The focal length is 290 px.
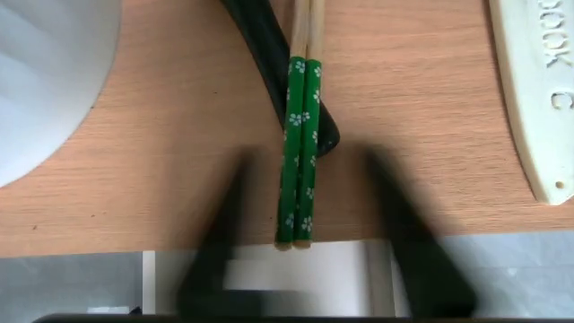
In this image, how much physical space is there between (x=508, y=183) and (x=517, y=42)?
0.070 metres

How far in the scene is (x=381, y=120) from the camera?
0.148 meters

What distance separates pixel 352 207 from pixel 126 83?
0.428 feet

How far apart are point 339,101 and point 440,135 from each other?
53mm

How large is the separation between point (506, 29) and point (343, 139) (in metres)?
0.099

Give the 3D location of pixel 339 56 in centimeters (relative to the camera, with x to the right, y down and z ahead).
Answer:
(2.8, -5.5, 15.3)

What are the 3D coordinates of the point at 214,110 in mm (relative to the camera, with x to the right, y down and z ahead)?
(-36, -25, 149)

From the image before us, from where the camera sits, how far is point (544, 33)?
14.3 cm

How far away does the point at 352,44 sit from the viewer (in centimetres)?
15.5

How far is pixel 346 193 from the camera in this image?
0.465 feet

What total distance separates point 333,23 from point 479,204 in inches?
4.61

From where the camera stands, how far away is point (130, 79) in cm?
15.1

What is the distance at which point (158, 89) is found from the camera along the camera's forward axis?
15.0 centimetres

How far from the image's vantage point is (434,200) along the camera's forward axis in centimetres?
13.9

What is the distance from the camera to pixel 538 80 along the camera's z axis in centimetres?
14.0

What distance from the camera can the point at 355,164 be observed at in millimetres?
143

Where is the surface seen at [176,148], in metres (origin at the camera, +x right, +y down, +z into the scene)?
(-0.055, -0.006, 0.147)

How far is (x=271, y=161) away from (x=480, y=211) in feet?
0.337
